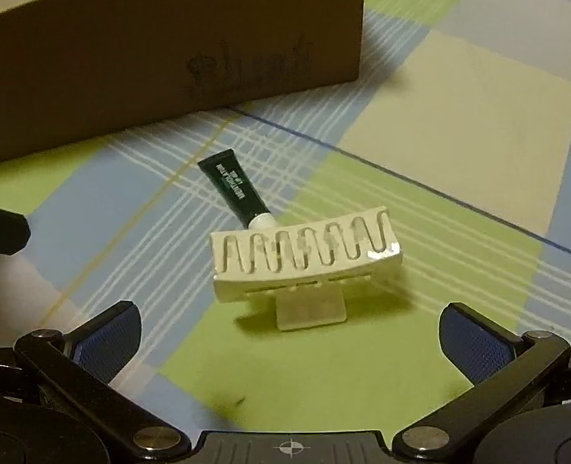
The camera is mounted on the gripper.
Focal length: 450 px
depth reading for the spot at pixel x=45, y=195: 289 mm.
the spot at pixel x=304, y=354 distance from viewpoint: 222 mm.
which farther the spot at pixel x=91, y=182 vs the spot at pixel x=246, y=425: The spot at pixel x=91, y=182.
